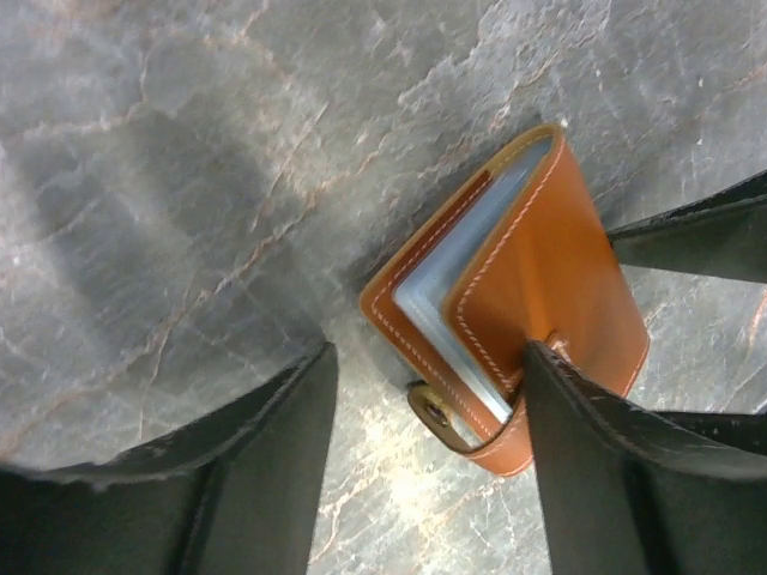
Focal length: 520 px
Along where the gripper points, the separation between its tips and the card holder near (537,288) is 0.015 metres.
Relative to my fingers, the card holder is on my right.
